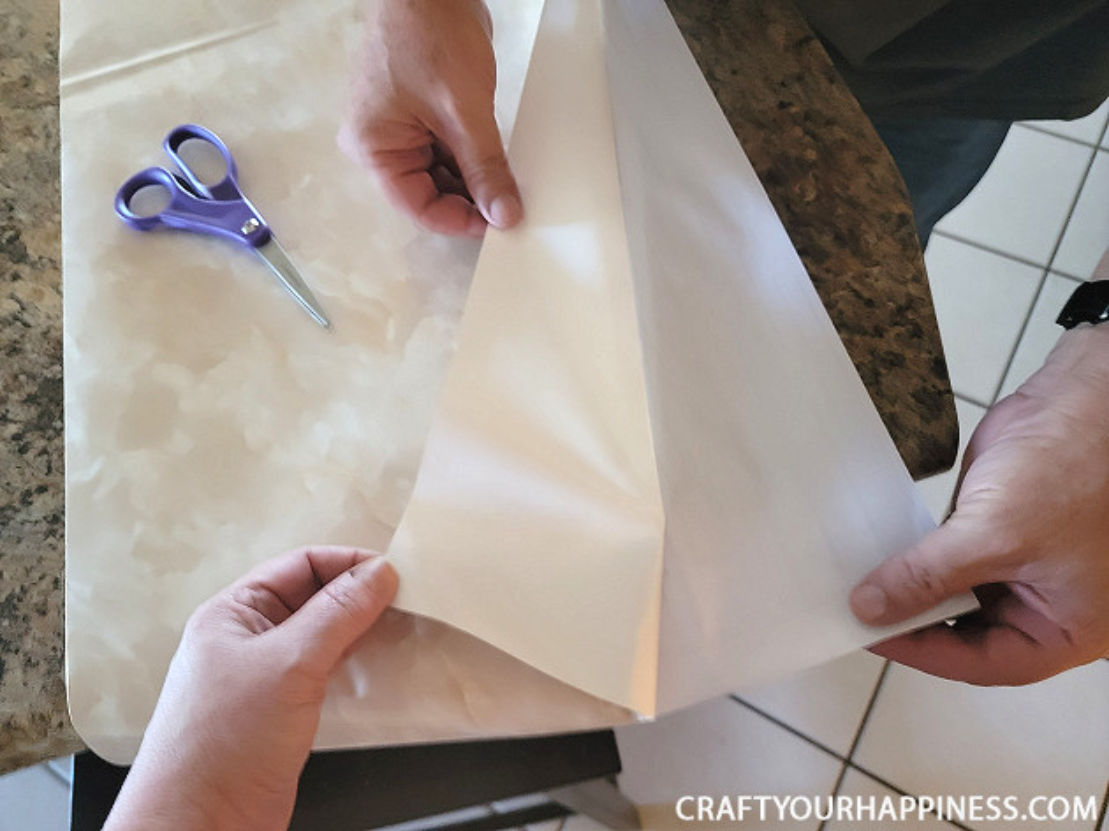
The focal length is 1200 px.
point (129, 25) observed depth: 71.2 centimetres.
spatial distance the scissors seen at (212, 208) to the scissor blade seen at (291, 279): 6.3 centimetres.
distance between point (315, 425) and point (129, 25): 28.7 centimetres.
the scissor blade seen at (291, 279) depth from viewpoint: 64.1 centimetres.
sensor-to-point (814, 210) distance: 67.1 centimetres.
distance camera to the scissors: 65.5 centimetres.
